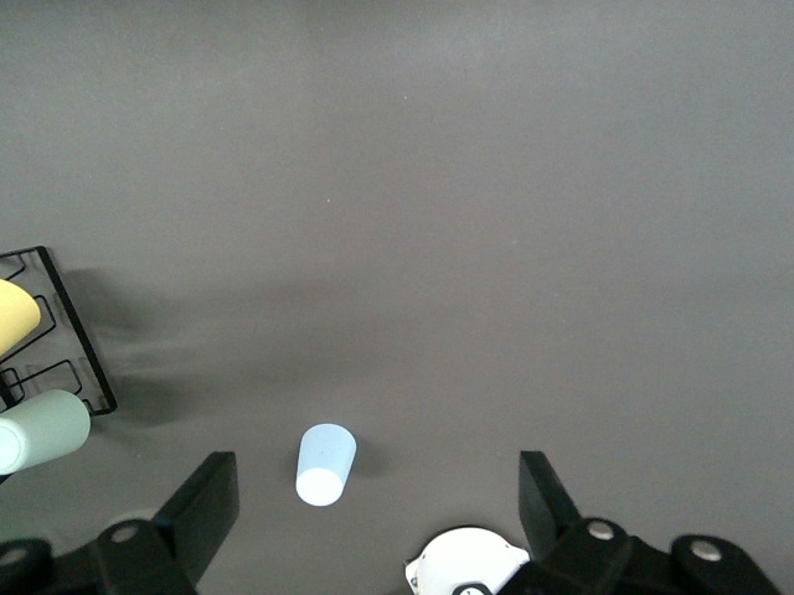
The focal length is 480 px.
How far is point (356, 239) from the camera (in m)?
0.565
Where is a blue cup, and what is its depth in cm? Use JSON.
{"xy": [325, 465], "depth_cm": 57.9}
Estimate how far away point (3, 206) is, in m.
0.545
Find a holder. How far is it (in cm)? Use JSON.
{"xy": [55, 327], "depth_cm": 59.8}
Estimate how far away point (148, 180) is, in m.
0.538
